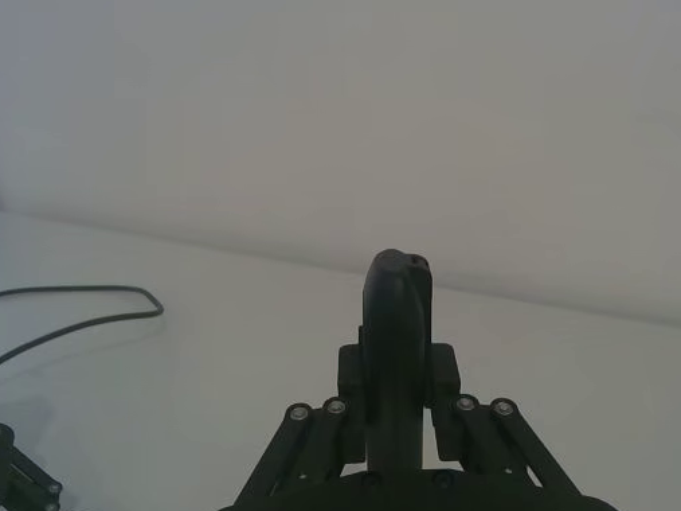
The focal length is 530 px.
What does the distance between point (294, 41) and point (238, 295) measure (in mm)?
247

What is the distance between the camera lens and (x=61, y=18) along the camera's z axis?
0.572 metres

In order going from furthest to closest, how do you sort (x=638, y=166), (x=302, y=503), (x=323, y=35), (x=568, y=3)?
(x=323, y=35) > (x=638, y=166) > (x=568, y=3) > (x=302, y=503)

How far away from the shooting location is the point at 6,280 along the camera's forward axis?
21.26 inches

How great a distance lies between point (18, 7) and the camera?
0.584 m

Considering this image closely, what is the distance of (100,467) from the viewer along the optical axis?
12.89 inches

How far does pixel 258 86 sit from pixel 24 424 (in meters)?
0.350

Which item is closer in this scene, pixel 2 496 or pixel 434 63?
pixel 2 496

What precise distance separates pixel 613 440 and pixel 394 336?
276mm

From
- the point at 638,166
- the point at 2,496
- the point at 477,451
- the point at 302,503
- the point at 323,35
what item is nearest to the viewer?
the point at 302,503

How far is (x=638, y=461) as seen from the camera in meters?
0.328

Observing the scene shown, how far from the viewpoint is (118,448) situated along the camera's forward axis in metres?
0.340

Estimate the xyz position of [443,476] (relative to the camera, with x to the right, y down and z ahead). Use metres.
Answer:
(0.022, 0.048, 0.113)

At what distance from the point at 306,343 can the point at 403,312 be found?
0.989 ft

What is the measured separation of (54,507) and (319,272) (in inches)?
13.23

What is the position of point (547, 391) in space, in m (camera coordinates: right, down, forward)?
(0.155, 0.102, 0.387)

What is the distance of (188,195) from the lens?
0.617m

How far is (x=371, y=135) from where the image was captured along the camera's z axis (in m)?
0.511

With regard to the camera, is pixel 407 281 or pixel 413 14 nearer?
pixel 407 281

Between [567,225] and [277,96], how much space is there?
307mm

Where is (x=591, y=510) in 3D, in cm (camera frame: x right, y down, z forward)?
(5.0, 5.1, 10.1)

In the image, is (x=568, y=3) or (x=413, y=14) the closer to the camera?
(x=568, y=3)

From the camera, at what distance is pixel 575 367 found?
0.414 meters
